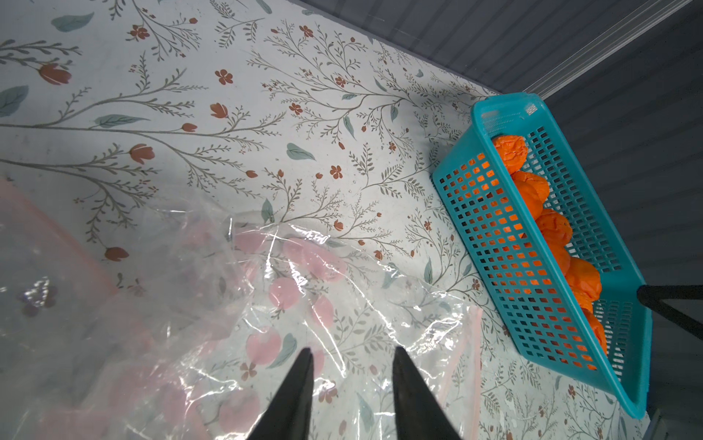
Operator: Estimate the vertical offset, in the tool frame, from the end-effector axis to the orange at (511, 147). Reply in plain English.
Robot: Moving 0.3 cm up aligns it.
